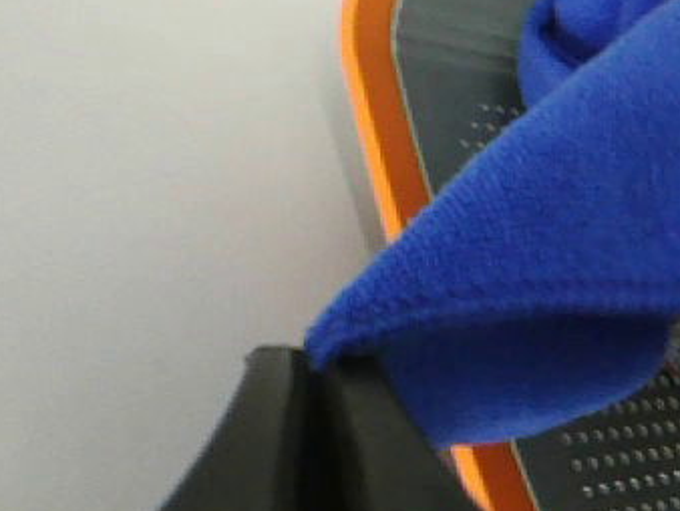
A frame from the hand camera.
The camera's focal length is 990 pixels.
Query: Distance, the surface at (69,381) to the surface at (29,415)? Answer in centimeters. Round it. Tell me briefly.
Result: distance from the surface at (69,381) to the surface at (29,415) is roughly 2 centimeters
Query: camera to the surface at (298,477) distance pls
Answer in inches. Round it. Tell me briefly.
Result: In this image, the depth of the surface at (298,477) is roughly 4 inches.
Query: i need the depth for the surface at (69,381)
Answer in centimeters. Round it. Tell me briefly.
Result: The surface at (69,381) lies at roughly 33 centimeters from the camera.
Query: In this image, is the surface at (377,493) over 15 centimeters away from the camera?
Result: Nope
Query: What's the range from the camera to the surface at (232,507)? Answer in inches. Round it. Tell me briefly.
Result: Relative to the camera, the surface at (232,507) sits at a depth of 3 inches.
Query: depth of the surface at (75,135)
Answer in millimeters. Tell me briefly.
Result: The estimated depth of the surface at (75,135) from the camera is 381 millimeters.
